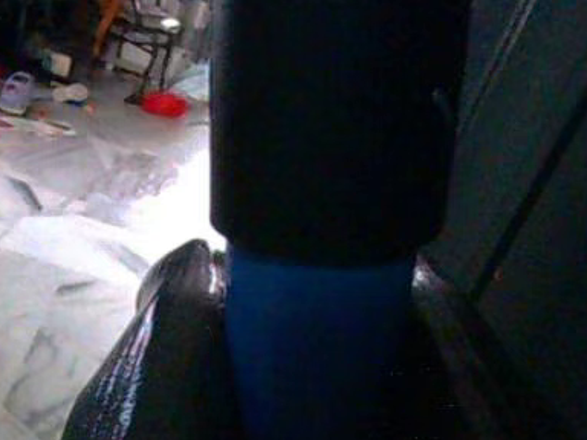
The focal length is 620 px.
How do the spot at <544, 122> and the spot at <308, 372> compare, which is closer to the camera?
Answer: The spot at <308, 372> is closer to the camera.
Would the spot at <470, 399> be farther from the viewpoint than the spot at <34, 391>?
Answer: No
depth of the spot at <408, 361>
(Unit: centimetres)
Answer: About 6.8 cm from the camera.
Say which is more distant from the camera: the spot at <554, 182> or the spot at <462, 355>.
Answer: The spot at <554, 182> is further away.
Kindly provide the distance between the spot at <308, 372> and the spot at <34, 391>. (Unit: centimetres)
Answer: It's about 118.3 cm.
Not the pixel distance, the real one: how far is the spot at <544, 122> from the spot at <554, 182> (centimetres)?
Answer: roughly 4.0 cm
